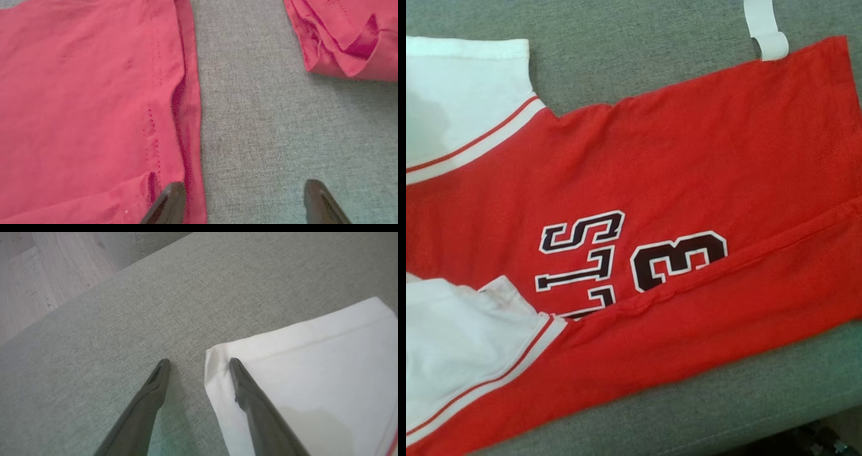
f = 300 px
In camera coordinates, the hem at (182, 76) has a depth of 154 millimeters.
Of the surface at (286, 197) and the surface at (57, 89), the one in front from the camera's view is the surface at (286, 197).
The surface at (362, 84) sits 144 millimeters from the camera.
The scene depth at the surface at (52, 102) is 159 millimeters.
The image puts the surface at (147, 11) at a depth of 195 millimeters.
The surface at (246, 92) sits 149 millimeters from the camera.
